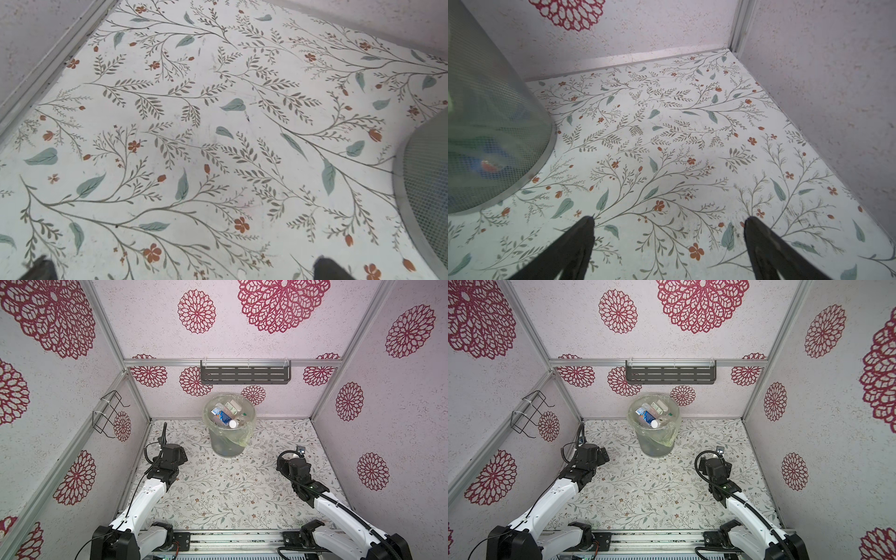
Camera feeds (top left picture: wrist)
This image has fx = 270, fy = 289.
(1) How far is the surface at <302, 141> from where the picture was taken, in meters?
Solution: approx. 0.337 m
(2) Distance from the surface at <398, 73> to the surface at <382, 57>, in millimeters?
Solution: approx. 32 mm
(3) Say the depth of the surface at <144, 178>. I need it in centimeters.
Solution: approx. 28.2 cm
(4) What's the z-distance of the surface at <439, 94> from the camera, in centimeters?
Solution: approx. 40.9 cm
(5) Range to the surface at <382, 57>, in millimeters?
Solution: approx. 427 mm
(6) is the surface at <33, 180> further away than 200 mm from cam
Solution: yes
